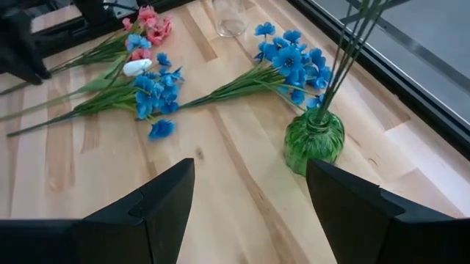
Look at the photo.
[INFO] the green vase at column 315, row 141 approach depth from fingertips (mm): 129
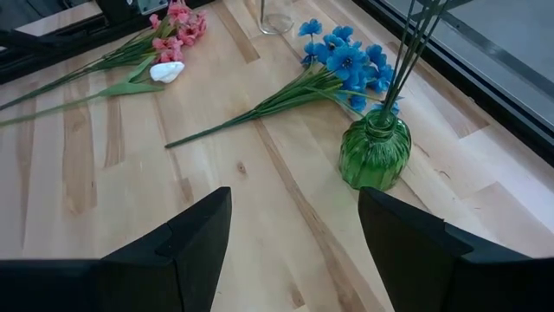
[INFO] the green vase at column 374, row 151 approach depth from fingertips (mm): 137
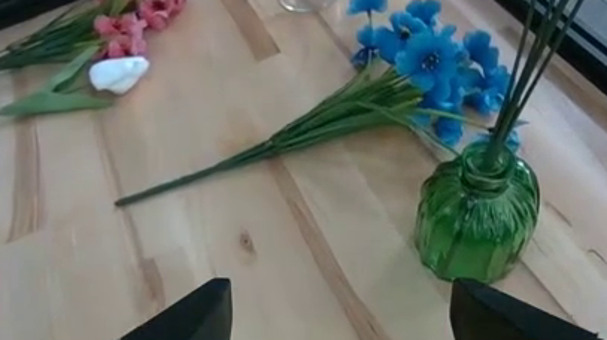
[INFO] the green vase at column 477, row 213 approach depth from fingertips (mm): 137
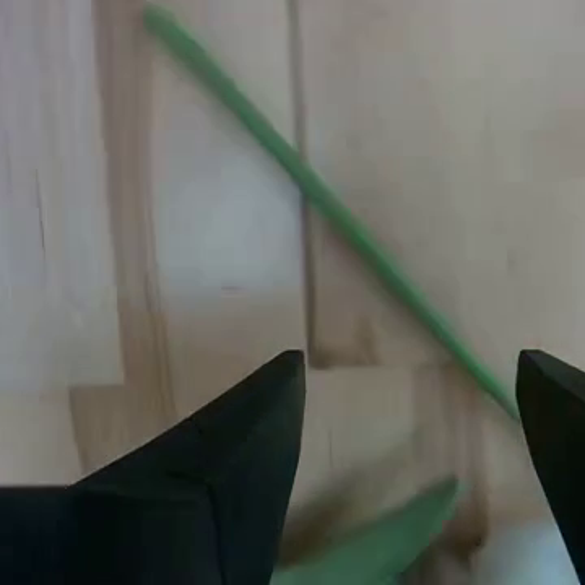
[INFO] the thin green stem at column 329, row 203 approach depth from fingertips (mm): 29
